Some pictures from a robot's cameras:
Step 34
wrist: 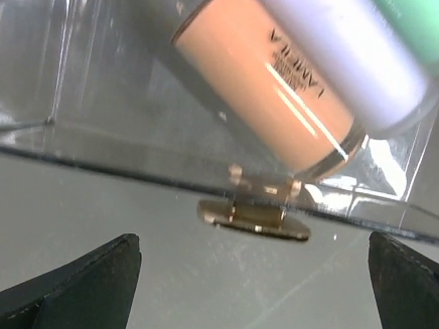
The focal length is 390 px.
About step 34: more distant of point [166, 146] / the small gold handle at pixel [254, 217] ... Point [166, 146]
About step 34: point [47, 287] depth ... 9.5 centimetres
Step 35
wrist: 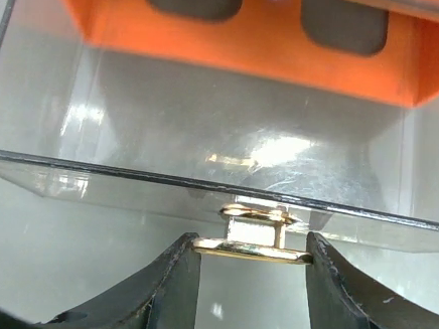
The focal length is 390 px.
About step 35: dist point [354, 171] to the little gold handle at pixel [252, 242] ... 8.8 centimetres
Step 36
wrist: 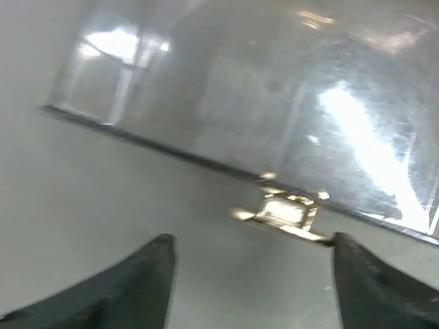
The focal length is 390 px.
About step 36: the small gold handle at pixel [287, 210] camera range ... 13.8 centimetres
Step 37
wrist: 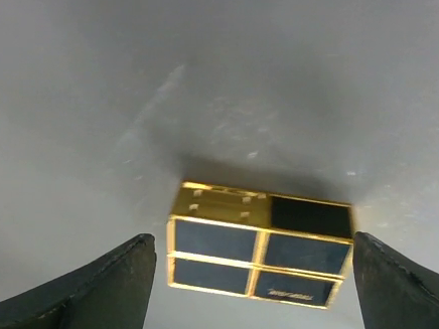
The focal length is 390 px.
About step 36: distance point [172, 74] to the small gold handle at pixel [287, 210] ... 8.5 centimetres
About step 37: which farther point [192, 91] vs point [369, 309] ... Point [192, 91]
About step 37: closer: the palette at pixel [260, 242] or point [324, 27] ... Point [324, 27]
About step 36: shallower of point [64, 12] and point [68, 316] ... Point [68, 316]
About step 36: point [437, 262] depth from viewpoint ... 18.0 centimetres
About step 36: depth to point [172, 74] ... 18.3 centimetres
